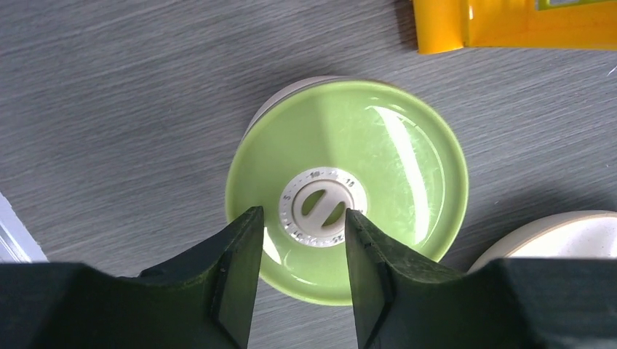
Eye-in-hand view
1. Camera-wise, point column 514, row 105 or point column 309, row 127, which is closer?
point column 309, row 127
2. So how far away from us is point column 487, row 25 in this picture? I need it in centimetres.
15.4
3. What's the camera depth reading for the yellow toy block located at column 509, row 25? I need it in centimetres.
15.2
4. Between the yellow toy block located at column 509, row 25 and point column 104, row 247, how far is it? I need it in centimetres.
28.2
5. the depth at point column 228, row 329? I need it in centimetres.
8.6
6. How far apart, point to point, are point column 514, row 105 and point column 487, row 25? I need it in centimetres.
9.1
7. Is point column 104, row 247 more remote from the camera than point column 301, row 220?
Yes.
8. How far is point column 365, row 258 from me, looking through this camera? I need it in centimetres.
9.4
